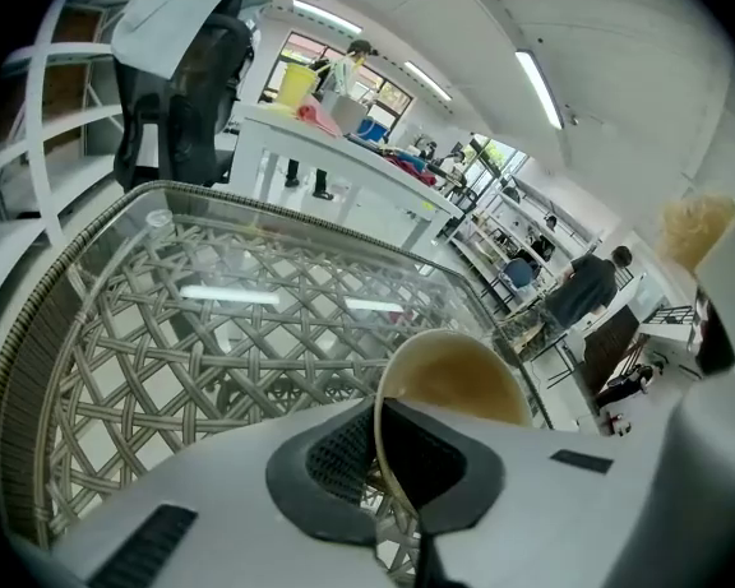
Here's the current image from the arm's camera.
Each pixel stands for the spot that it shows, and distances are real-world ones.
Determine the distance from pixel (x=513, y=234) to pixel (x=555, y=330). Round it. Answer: The straight-line distance between pixel (x=513, y=234) and pixel (x=555, y=330) is 208 cm.
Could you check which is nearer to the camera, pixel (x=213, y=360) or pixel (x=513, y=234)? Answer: In this photo, of pixel (x=213, y=360) and pixel (x=513, y=234), the one closer to the camera is pixel (x=213, y=360).
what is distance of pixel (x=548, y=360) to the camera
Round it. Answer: The depth of pixel (x=548, y=360) is 227 cm.
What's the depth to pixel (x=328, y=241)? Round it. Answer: From the lens, pixel (x=328, y=241) is about 26 cm away.
